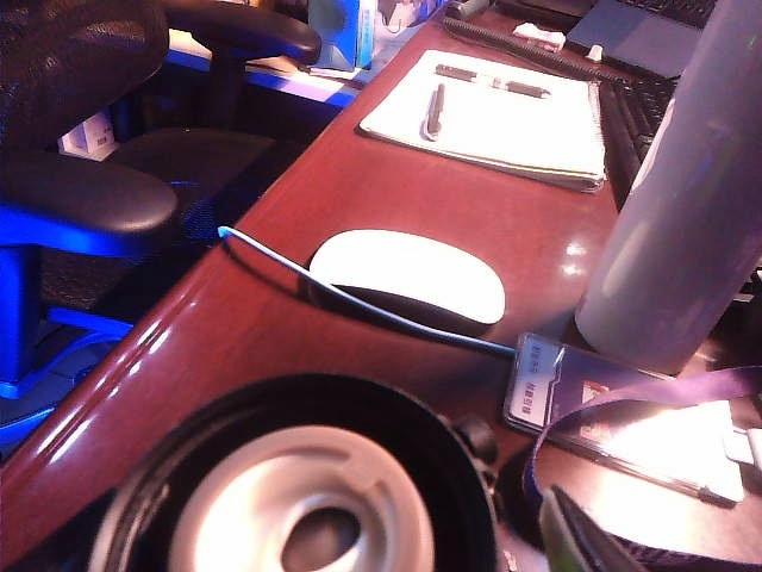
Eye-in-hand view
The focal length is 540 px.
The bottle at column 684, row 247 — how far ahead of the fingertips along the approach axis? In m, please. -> 0.162 metres
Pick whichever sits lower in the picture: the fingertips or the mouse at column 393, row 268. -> the fingertips
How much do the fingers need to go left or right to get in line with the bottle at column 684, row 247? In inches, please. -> 5.6 inches to the right
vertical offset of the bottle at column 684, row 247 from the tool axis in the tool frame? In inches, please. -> 1.3 inches down
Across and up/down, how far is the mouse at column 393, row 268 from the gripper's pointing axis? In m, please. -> 0.008 metres to the right / 0.075 metres down
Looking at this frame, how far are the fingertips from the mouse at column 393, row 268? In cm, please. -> 22.4 centimetres
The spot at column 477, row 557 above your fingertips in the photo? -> no
